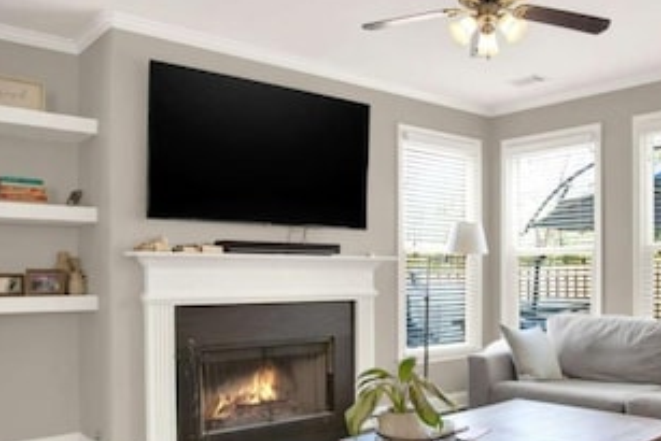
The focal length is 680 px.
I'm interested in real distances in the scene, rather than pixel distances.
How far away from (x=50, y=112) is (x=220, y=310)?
61.9 inches

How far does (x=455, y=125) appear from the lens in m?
5.88

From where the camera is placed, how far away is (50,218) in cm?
419

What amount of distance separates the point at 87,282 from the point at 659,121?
13.5ft

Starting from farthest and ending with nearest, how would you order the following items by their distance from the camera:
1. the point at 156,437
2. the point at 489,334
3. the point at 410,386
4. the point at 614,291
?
the point at 489,334 → the point at 614,291 → the point at 156,437 → the point at 410,386

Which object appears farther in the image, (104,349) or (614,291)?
(614,291)

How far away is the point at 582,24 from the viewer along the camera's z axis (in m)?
2.95

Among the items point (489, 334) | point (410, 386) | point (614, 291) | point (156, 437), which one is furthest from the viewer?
point (489, 334)

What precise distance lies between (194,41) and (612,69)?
2.93 metres

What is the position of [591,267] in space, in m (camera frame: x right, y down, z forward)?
(2.11, 0.38, 5.26)

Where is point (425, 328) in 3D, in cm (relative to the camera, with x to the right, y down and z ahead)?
(80, 89, 550)

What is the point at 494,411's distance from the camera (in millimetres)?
3415

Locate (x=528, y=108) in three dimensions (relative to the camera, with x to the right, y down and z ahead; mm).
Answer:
(1725, -960, 5791)

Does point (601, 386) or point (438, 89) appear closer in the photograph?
point (601, 386)

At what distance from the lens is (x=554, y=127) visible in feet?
18.3

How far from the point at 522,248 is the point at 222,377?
2838 millimetres

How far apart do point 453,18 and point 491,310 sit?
11.2 feet

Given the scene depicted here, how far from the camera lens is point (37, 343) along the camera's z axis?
4414 millimetres

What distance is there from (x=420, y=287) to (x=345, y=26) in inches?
89.6

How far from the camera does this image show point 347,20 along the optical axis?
4146mm

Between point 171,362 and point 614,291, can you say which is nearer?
point 171,362

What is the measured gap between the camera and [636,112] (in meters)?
5.00

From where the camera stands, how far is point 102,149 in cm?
426
